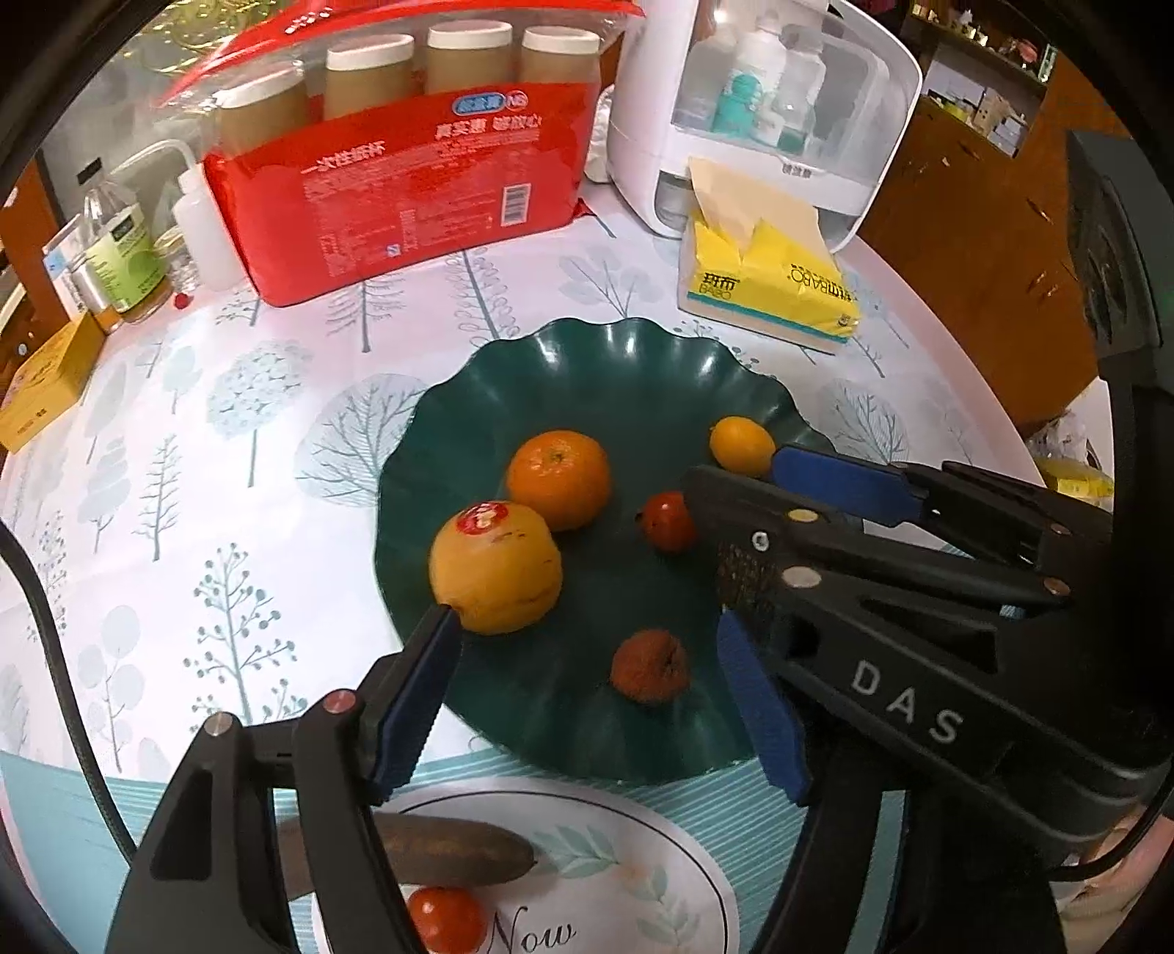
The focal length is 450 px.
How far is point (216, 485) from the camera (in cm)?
20.4
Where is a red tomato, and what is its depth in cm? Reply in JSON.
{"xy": [668, 522], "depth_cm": 19.5}
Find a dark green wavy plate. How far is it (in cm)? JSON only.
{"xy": [646, 382], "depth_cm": 25.6}
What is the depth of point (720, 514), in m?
0.122
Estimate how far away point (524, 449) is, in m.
0.195
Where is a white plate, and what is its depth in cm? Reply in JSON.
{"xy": [661, 881], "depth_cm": 14.6}
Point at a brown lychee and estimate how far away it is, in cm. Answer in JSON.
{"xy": [650, 666], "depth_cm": 16.5}
